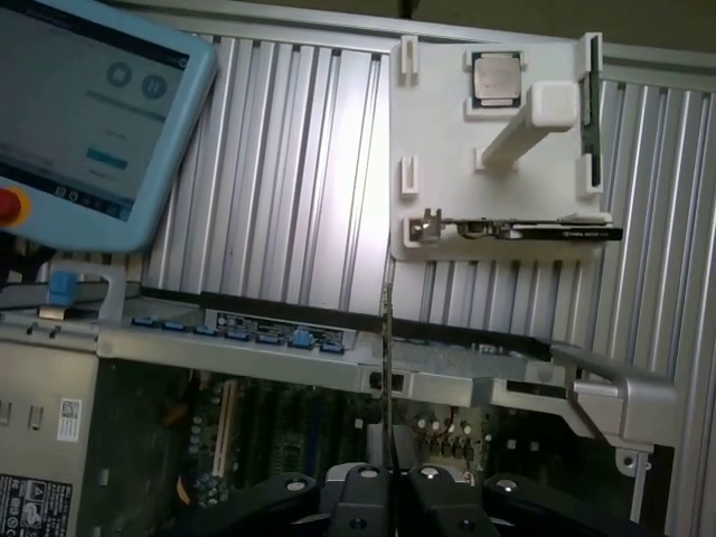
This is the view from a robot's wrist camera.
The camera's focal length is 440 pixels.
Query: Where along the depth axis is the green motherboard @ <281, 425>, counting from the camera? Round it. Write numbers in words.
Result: Forty-one centimetres.
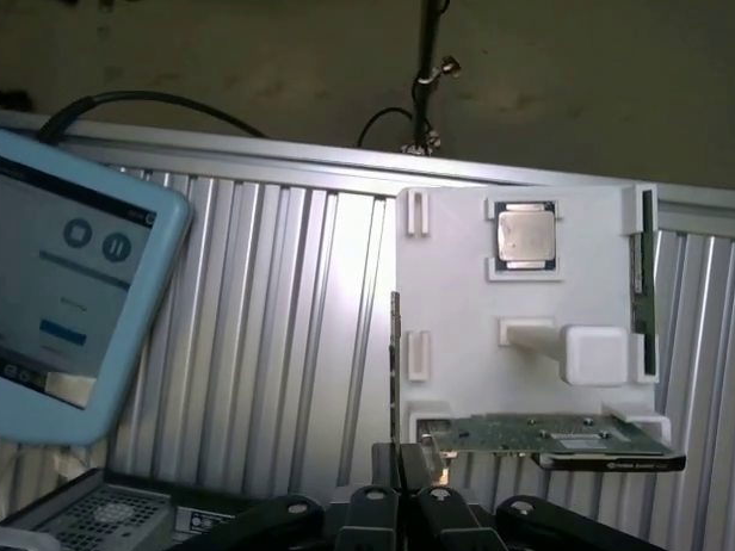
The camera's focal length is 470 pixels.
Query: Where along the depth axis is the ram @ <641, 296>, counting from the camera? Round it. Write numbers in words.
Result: Thirty-five centimetres.
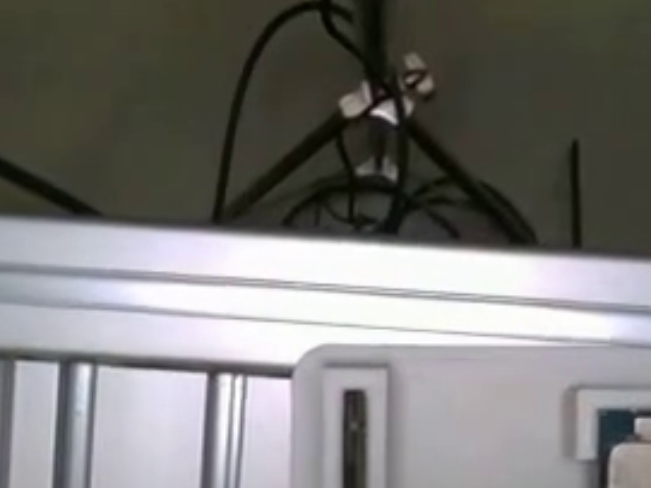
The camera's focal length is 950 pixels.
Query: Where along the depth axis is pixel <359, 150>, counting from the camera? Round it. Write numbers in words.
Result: One hundred three centimetres.
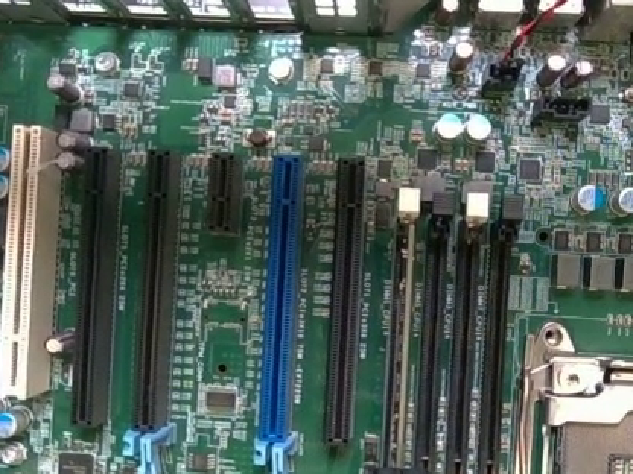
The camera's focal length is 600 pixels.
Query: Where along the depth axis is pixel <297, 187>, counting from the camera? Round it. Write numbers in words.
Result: Nineteen centimetres.
